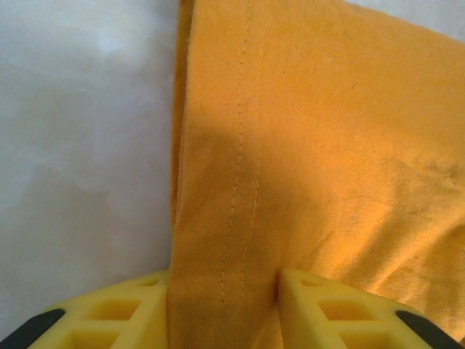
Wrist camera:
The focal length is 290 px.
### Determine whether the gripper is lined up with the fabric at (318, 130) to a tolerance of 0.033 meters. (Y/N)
N.

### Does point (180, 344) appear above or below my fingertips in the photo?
Below.

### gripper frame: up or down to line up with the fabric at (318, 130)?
Up.

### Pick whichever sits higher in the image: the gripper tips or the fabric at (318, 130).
The fabric at (318, 130).

